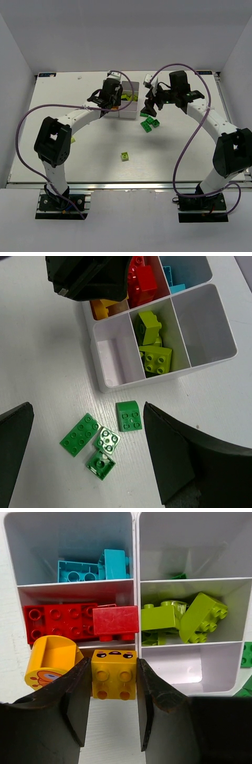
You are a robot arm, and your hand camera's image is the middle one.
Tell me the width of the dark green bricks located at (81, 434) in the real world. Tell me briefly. That'd be about 32 mm.
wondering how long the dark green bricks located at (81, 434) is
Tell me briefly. Around 62 mm, longest side.
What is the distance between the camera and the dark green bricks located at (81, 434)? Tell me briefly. Maybe 316 mm.
